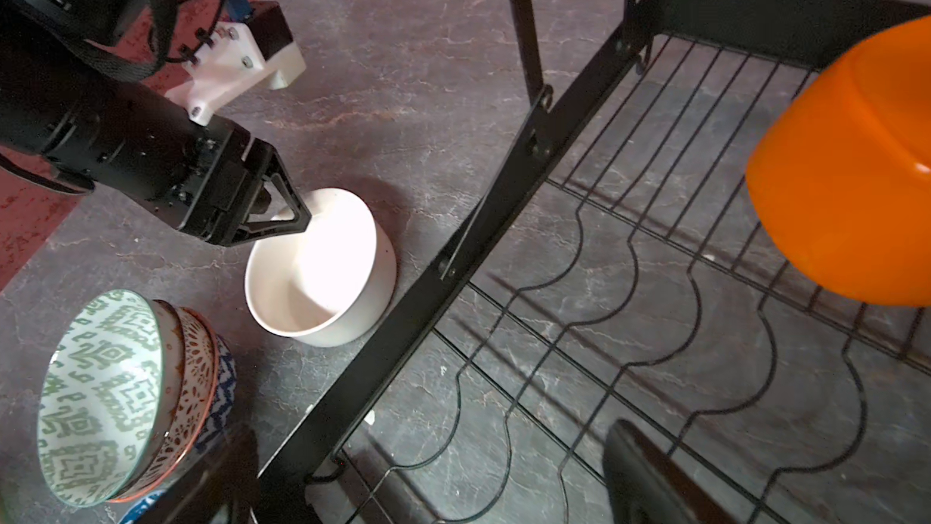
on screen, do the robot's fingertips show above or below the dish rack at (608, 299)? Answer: In the photo, the robot's fingertips are below the dish rack at (608, 299).
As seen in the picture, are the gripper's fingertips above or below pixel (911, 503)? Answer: In the picture, the gripper's fingertips are above pixel (911, 503).
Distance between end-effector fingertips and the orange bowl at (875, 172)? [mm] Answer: That's about 212 millimeters.
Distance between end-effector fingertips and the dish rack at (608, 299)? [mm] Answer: That's about 205 millimeters.
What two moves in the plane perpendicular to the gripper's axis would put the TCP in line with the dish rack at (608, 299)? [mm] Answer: Move 121 millimeters right and 73 millimeters down.
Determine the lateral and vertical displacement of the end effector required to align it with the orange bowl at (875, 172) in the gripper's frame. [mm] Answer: Move 188 millimeters right and 28 millimeters up.
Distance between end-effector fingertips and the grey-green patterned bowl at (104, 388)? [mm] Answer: That's about 314 millimeters.
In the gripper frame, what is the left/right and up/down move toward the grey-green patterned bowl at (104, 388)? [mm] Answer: You'd move 232 millimeters left and 149 millimeters down.
